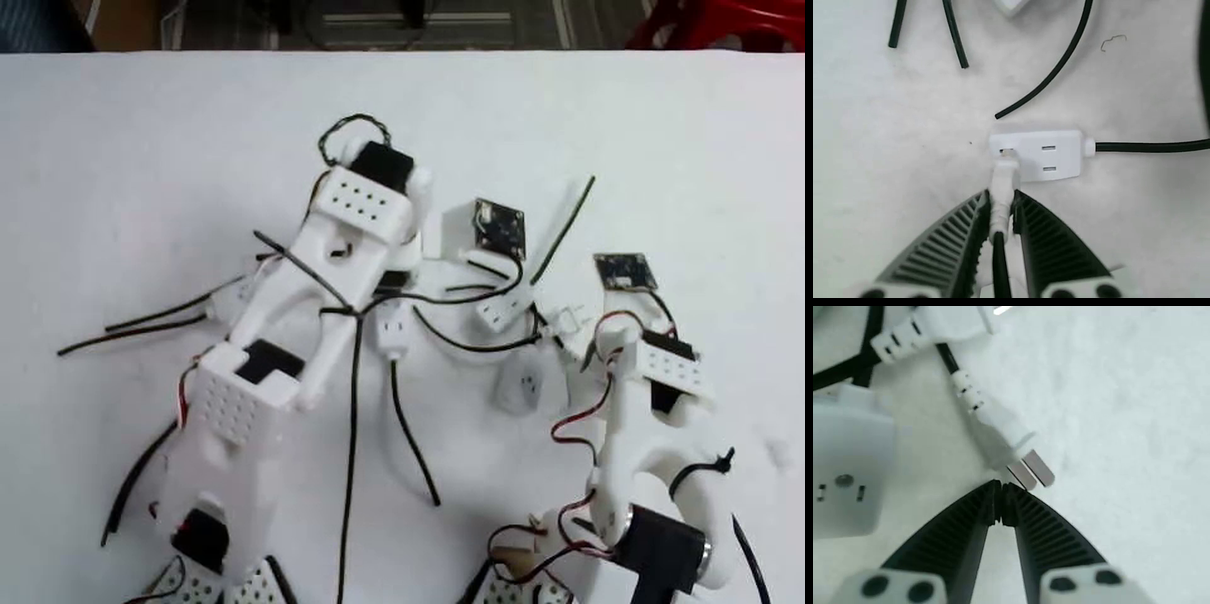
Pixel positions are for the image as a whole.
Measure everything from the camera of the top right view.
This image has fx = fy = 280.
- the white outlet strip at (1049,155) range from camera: 0.164 m
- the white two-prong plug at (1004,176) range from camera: 0.132 m
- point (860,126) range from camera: 0.167 m
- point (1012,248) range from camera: 0.199 m
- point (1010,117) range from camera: 0.162 m
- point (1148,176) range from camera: 0.173 m
